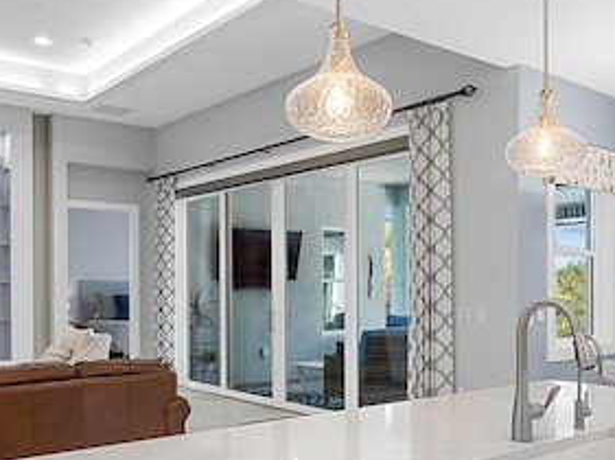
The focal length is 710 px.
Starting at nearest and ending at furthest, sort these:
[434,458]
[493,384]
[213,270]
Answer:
[434,458] → [493,384] → [213,270]

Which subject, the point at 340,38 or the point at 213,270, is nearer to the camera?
the point at 340,38

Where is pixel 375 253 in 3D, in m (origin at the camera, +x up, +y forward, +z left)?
(-0.21, 5.87, -0.57)

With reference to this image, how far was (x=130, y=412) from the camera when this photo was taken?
3.99 m

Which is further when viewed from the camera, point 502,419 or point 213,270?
point 213,270

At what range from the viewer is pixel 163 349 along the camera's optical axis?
798 centimetres

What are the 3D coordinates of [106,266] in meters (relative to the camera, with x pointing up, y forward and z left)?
(-0.48, 8.84, 2.46)

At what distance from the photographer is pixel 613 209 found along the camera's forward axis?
18.4ft

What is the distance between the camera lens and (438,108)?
5.06m

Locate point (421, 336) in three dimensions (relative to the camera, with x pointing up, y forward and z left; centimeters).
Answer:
(-78, 508, -83)

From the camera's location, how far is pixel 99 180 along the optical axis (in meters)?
8.19

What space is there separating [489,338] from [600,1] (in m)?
2.13

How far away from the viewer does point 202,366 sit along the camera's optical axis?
7.71 meters

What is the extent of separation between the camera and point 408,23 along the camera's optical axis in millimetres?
4057

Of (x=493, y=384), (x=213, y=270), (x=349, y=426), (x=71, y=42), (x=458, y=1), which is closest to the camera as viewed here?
(x=349, y=426)

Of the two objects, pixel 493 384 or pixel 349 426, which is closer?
pixel 349 426

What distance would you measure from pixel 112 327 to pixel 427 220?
480cm

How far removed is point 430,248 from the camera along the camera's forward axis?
5.07 metres

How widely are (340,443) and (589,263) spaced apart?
4346mm

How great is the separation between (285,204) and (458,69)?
223 cm

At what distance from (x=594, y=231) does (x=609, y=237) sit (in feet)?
0.61

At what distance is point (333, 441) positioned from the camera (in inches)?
68.4

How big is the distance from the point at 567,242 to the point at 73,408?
3.66 metres
